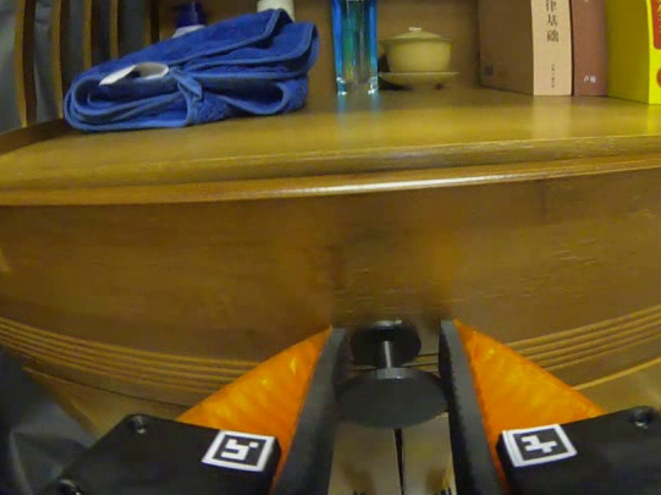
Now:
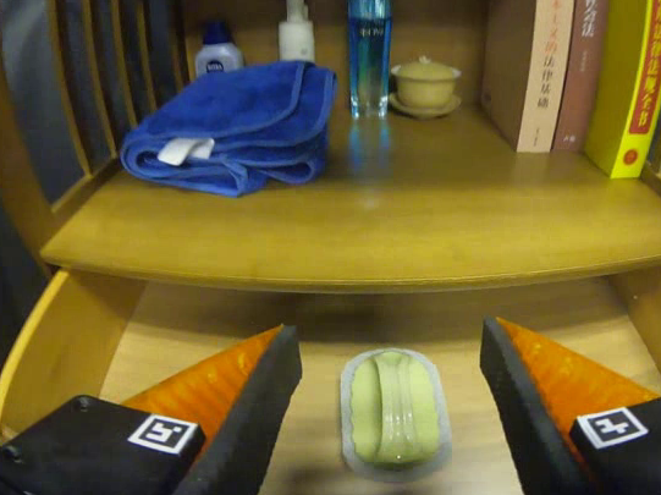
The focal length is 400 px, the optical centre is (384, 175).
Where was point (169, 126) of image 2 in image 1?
[122, 64]
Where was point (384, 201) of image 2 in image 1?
[381, 116]
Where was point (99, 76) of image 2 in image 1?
[62, 24]
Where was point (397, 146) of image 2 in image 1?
[390, 103]
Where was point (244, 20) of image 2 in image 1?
[222, 0]
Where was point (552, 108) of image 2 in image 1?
[564, 42]
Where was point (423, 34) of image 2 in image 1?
[411, 11]
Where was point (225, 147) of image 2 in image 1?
[181, 70]
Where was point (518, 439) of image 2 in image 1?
on the gripper
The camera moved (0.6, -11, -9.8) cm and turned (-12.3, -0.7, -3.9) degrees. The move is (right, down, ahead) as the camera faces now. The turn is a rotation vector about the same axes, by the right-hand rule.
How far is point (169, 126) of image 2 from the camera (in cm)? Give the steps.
Match in image 1: (122, 64)
Lens distortion: too large to triangulate
Depth ≈ 31.8 cm
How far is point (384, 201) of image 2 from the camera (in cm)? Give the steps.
Match in image 1: (381, 116)
Lens distortion: too large to triangulate
Depth ≈ 31.4 cm
